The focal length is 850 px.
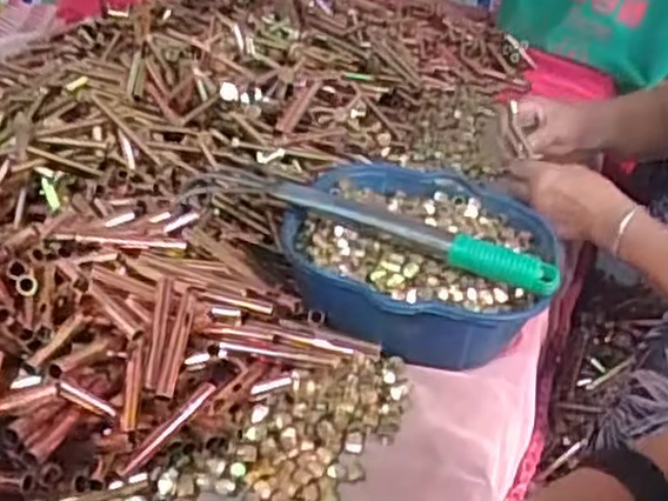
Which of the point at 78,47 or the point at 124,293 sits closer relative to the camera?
the point at 124,293

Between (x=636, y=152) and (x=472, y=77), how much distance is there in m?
0.322

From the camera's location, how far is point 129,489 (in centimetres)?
53.0

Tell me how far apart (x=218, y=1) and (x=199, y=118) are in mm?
502

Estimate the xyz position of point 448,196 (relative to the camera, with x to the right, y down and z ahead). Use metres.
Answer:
(0.108, -0.051, 0.795)

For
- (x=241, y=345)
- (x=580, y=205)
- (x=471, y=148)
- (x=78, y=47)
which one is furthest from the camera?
(x=78, y=47)

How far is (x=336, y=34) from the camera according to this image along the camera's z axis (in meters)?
1.138

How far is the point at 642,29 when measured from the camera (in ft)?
4.521

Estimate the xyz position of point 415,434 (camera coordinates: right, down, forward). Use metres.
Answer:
(0.059, 0.133, 0.616)

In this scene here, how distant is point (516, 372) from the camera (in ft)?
2.293

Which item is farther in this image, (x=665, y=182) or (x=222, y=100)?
(x=665, y=182)

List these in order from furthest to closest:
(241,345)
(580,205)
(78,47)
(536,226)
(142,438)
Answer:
(78,47)
(580,205)
(536,226)
(241,345)
(142,438)

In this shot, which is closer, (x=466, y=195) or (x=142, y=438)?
(x=142, y=438)

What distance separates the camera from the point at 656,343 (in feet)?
2.431

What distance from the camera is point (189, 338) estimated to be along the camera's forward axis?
0.593m

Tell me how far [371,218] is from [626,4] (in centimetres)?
89.6

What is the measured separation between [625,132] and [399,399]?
0.568 meters

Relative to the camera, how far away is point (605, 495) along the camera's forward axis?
379 mm

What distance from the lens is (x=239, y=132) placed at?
880mm

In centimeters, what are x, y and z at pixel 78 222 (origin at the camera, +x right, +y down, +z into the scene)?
(-19.2, -2.1, 64.3)

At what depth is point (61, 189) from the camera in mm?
835

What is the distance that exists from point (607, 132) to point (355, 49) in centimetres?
35.0

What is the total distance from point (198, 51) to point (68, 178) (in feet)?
0.761
